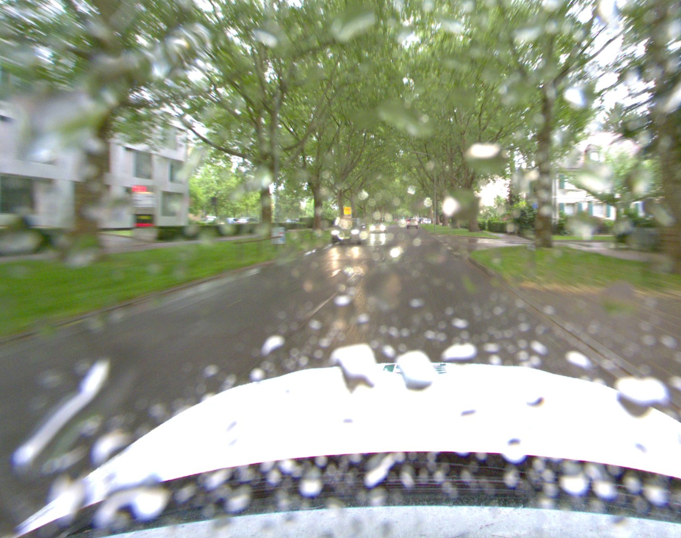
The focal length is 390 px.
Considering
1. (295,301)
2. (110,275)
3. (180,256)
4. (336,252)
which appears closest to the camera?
(295,301)

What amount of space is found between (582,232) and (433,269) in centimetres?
3059

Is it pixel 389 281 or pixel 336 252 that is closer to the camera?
pixel 389 281

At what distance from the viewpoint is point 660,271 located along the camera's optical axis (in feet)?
26.2

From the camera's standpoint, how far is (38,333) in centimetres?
651

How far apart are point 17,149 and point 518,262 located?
1219 inches

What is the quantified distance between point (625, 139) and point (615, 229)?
6150mm

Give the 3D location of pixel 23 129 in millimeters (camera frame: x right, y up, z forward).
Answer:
(-19792, 9037, 27772)

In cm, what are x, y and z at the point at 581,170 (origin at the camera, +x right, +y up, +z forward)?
(2493, 988, 3533)

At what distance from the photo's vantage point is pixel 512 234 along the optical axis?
33.6m

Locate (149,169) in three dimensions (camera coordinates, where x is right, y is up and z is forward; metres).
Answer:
(-17.56, 9.47, 39.44)

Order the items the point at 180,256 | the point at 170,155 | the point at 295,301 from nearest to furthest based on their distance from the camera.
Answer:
the point at 295,301, the point at 180,256, the point at 170,155

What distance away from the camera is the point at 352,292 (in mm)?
8061

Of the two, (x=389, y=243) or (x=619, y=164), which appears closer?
(x=389, y=243)

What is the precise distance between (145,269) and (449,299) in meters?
8.34

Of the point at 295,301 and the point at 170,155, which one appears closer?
the point at 295,301

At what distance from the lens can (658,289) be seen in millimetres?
6524

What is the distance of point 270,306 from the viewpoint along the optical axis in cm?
717

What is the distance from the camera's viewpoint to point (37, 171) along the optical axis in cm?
2878

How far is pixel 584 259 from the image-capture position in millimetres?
11107

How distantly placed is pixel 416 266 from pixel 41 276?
9018mm

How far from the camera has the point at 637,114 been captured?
9412mm

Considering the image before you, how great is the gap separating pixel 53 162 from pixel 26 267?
23.8 metres
